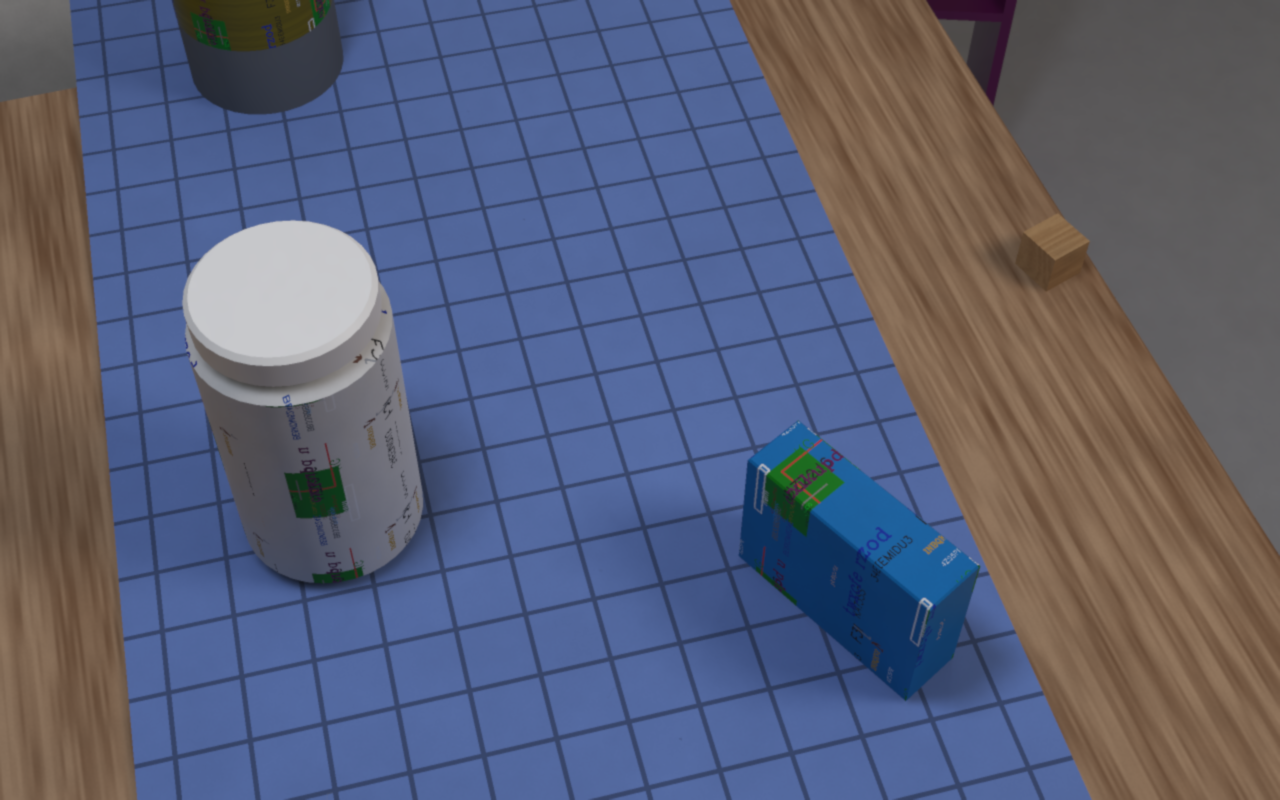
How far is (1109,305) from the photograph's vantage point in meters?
0.765

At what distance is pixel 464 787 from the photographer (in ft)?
2.026

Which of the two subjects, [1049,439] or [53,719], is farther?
[1049,439]

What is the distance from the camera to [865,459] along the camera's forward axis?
70.9 centimetres

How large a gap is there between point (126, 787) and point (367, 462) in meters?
0.148

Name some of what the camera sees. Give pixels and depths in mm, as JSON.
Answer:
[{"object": "jar", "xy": [305, 398], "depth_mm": 575}, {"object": "box", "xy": [855, 559], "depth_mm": 607}]

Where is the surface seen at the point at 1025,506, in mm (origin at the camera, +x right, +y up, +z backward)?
(158, -44, -698)

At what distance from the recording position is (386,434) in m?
0.617

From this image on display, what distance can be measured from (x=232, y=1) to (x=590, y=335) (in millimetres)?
228

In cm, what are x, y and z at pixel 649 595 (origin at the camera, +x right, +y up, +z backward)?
(0.4, -7.7, -66.8)

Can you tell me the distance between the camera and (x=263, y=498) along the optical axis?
623mm

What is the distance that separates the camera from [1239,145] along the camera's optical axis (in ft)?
7.110

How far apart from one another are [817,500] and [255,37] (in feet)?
1.208

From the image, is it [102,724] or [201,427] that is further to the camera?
[201,427]

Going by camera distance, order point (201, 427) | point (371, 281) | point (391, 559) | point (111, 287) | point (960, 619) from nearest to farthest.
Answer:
point (371, 281)
point (960, 619)
point (391, 559)
point (201, 427)
point (111, 287)

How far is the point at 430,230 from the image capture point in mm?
788

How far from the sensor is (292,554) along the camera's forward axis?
650mm

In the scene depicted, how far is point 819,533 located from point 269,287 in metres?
0.213
